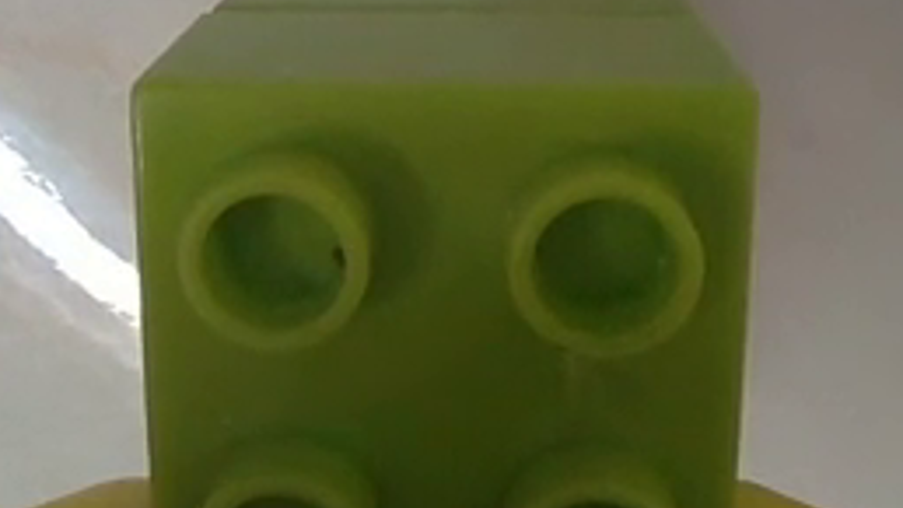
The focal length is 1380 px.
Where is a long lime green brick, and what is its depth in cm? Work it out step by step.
Pixel: (442, 201)
Edge pixels: (152, 436), (736, 436)
Size in the image = 736 - 152 = 584 px
True size ≈ 3.3 cm
Distance = focal length * true size / size in the image = 1380 * 3.3 / 584 = 7.8 cm
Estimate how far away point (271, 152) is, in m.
0.07
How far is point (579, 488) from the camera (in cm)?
7.4
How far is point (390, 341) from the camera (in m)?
0.08
